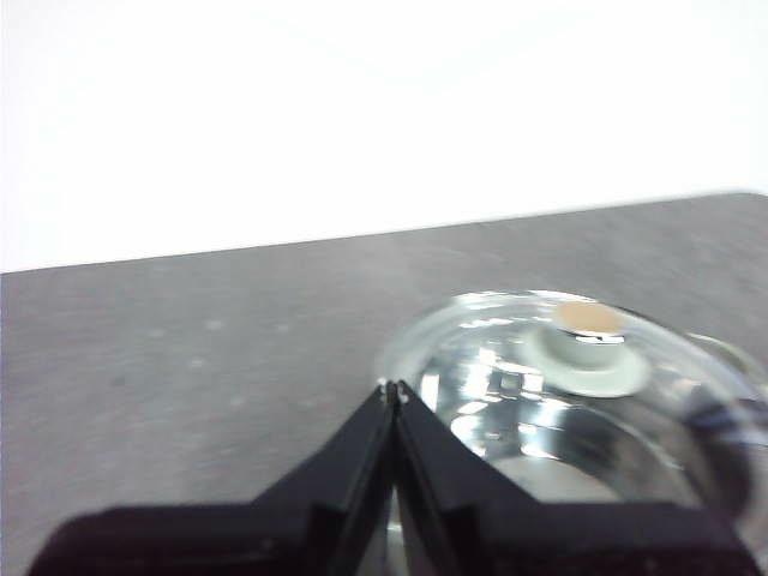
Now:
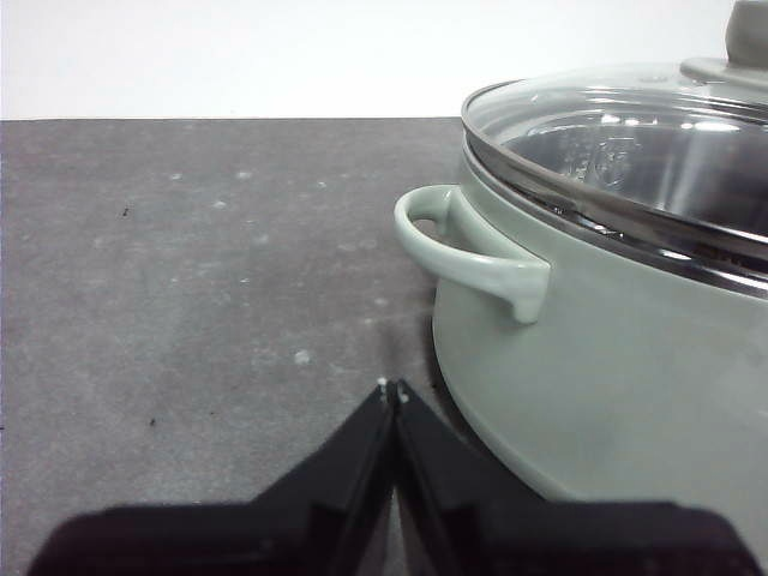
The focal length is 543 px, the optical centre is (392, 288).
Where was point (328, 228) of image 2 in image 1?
[289, 378]
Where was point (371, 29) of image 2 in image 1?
[315, 164]
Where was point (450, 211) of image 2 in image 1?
hidden
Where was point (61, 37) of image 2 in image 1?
[37, 199]
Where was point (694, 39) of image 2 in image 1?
[595, 142]
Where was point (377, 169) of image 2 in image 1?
[328, 301]
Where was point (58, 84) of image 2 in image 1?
[36, 237]
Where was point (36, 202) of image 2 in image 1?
[34, 375]
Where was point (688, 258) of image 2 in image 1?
hidden
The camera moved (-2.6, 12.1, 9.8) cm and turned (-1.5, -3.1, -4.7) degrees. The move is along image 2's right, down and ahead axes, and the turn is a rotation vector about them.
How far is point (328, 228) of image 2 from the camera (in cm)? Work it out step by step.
In image 1: (289, 378)
Lens distortion: small
Corrected for the turn = (289, 378) rotated by (1.5, 3.1, 4.7) degrees = (313, 355)
Parallax in y = 355 − 228 = 127 px
Pixels from centre = 355 − 288 = 67 px
Depth = (focal length × move down − pixels from centre × move ahead) ÷ parallax = (543 × 12.1 − 67 × 9.8) ÷ 127 = (6570.3 − 656.6) ÷ 127 = 5913.7 ÷ 127 = 46.6 cm
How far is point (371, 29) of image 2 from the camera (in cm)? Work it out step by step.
In image 1: (315, 164)
Lens distortion: small
Corrected for the turn = (315, 164) rotated by (1.5, 3.1, 4.7) degrees = (355, 145)
Parallax in y = 145 − 29 = 116 px
Pixels from centre = 145 − 288 = -143 px
Depth = (focal length × move down − pixels from centre × move ahead) ÷ parallax = (543 × 12.1 − (-143) × 9.8) ÷ 116 = (6570.3 − (-1401.4)) ÷ 116 = 7971.7 ÷ 116 = 68.7 cm
